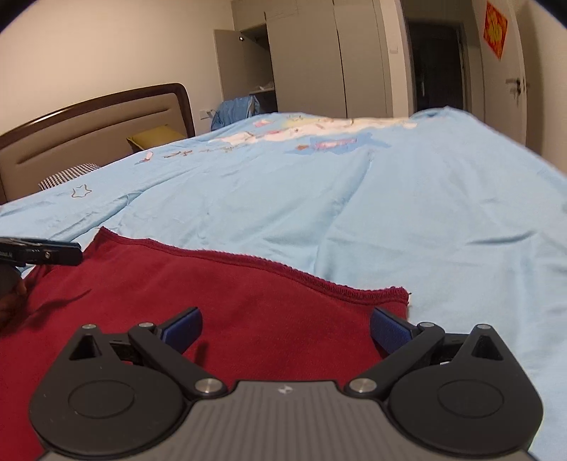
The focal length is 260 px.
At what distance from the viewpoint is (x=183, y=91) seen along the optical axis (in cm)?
195.2

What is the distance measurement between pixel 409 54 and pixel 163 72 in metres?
2.413

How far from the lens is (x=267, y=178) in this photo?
1.514 ft

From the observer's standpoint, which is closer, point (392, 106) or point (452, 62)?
point (392, 106)

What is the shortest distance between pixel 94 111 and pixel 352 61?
238.1cm

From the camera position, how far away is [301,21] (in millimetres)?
2086

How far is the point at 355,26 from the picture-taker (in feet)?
6.219

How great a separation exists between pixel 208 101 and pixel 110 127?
1331 millimetres

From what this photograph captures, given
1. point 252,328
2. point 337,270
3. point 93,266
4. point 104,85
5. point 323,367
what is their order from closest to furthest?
point 323,367 < point 252,328 < point 337,270 < point 93,266 < point 104,85

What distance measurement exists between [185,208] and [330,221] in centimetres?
24.2

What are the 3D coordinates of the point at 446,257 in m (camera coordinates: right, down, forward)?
(0.139, 0.010, 0.199)

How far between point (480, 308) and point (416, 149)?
458 millimetres

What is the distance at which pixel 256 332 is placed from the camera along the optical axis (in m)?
0.160

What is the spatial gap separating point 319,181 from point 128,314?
32.8 cm

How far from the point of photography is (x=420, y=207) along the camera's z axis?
0.910ft

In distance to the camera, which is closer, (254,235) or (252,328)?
(252,328)

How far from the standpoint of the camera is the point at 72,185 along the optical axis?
0.699m

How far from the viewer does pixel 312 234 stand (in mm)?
264

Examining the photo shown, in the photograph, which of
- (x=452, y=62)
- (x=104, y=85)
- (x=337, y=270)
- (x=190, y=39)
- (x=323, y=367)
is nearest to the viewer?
(x=323, y=367)

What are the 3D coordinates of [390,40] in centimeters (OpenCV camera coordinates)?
(101.2, -200.7, 183.3)

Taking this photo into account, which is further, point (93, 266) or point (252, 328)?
point (93, 266)

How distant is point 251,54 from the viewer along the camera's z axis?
275.6 centimetres

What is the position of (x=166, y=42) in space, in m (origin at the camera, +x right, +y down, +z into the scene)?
(-1.196, -2.010, 1.801)
